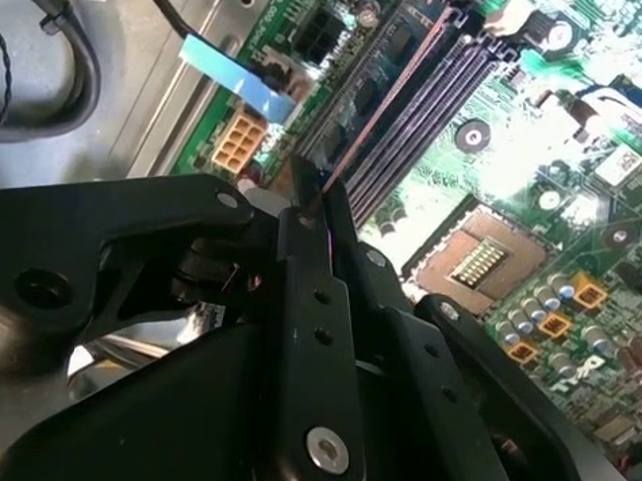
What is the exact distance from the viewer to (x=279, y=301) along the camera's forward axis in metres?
0.092

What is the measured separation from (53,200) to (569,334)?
0.713 ft

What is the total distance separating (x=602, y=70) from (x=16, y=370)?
179mm

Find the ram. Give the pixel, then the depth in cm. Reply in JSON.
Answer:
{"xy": [389, 102], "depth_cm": 16.6}

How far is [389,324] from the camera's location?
98mm

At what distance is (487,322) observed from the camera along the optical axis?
0.740 ft

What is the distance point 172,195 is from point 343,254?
42 millimetres

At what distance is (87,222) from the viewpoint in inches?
3.30

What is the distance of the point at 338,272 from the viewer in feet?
0.393

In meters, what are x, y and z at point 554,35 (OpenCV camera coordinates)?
(0.071, -0.062, 0.162)

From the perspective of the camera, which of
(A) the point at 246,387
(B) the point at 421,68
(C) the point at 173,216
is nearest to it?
(A) the point at 246,387

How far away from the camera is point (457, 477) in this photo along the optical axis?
0.226 ft

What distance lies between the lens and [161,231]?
0.095 meters

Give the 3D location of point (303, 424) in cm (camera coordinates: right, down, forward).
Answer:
(-0.2, 2.2, 6.7)

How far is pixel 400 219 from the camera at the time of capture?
197mm

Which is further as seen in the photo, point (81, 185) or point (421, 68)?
point (421, 68)

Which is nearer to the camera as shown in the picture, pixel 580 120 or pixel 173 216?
pixel 173 216

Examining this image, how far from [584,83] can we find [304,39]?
91 millimetres
